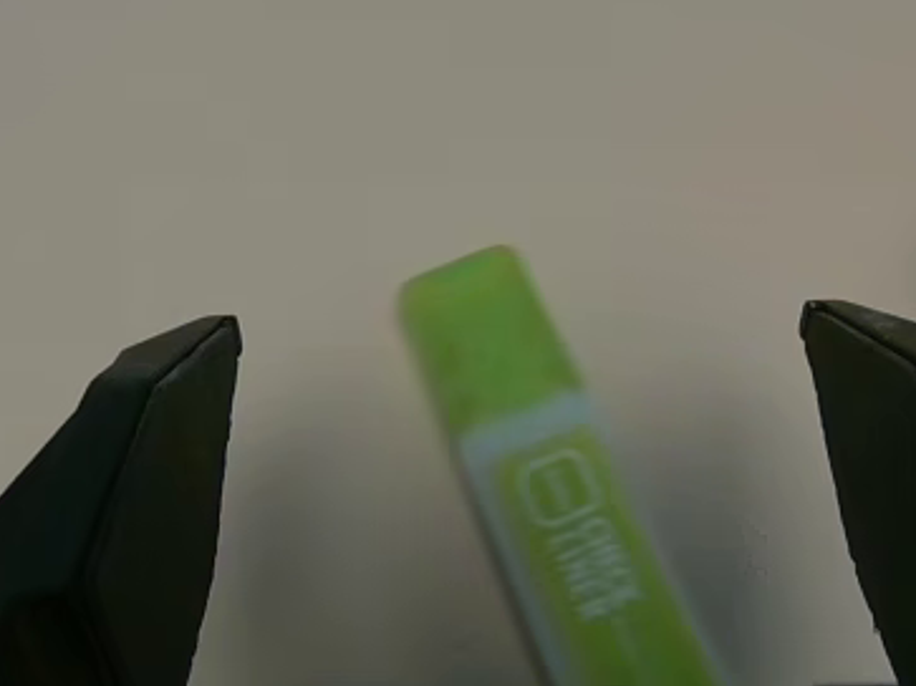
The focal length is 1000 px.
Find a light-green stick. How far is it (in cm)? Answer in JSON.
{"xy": [566, 505], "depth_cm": 16.3}
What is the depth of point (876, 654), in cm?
15.2
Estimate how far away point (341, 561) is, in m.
0.168
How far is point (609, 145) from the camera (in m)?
0.204
